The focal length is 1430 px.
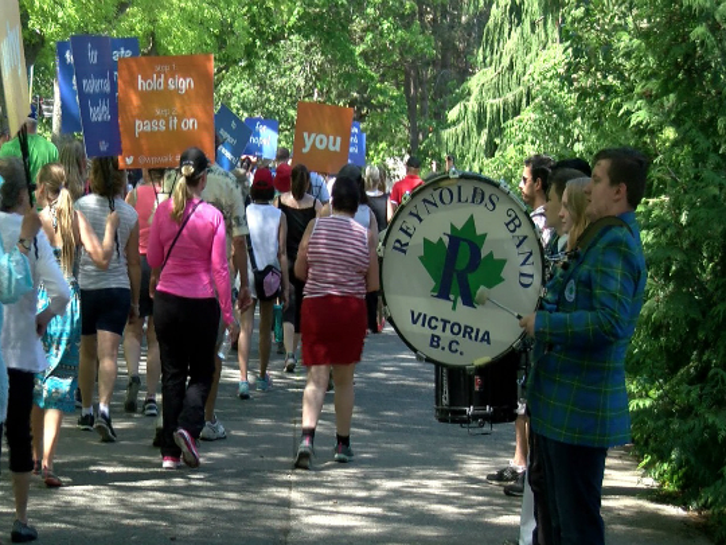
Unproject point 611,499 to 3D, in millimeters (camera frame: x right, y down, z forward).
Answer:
(1459, 1337, 8438)

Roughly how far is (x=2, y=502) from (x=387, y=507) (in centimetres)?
216

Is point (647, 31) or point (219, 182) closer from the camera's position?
point (647, 31)

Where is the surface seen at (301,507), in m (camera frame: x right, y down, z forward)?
(-0.35, 1.33, 8.04)

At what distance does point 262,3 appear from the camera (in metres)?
43.3

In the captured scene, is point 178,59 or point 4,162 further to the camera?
point 178,59

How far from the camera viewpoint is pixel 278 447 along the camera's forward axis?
991cm

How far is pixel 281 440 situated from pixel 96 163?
7.72 feet

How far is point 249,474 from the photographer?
8.94 meters

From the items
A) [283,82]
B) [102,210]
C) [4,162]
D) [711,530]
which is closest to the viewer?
[4,162]

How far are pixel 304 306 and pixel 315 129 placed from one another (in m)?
8.03

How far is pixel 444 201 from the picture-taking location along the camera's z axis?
6.63 metres

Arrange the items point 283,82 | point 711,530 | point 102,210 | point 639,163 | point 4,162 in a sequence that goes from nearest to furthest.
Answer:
point 639,163 → point 4,162 → point 711,530 → point 102,210 → point 283,82

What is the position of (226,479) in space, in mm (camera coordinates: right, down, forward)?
(-838, 1273, 8744)

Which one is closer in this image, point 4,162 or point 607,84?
point 4,162

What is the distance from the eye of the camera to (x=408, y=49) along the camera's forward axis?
48.3m

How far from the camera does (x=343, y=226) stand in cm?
927

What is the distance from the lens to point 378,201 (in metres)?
18.1

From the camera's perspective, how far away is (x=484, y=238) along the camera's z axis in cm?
648

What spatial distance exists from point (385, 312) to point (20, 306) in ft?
6.06

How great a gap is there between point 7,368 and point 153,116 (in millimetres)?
4487

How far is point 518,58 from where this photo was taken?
3391 cm

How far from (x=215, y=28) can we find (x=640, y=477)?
90.6 ft
